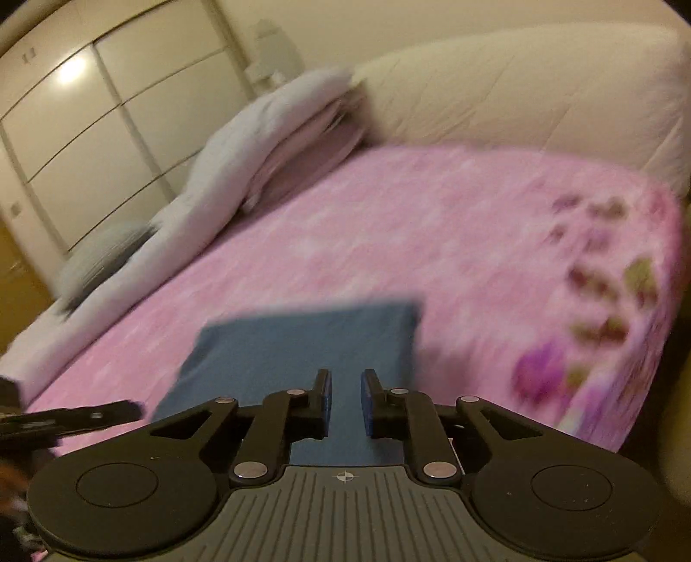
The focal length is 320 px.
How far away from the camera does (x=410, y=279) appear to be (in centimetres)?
36.1

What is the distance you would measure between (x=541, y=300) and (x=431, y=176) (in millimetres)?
379

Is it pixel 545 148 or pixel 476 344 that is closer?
pixel 476 344

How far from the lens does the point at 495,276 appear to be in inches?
12.06

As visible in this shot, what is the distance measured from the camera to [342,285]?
405mm

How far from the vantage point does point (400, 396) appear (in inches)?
3.61

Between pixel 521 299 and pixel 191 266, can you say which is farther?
pixel 191 266

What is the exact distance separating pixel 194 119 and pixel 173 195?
527 mm

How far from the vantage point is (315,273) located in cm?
45.3

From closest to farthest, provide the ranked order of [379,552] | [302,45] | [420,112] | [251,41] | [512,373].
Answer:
1. [379,552]
2. [512,373]
3. [420,112]
4. [302,45]
5. [251,41]

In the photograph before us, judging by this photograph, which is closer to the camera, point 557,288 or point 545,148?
point 557,288

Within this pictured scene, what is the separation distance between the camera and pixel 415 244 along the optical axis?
1.343 feet

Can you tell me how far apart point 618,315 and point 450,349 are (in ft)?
0.53

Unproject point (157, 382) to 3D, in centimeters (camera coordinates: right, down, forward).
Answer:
(-28.3, 12.4, 41.2)

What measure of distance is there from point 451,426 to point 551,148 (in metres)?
0.58

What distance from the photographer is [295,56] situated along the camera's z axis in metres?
1.24

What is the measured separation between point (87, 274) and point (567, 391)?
1.02 metres

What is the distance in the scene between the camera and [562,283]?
0.26 m

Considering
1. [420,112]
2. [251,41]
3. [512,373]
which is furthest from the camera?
[251,41]

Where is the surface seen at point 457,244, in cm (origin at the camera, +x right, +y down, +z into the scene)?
(13.7, -6.7, 37.2)

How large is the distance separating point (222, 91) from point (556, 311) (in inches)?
87.89

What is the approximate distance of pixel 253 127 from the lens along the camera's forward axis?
723mm

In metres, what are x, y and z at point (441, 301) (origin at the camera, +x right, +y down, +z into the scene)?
(0.097, 0.001, 0.316)
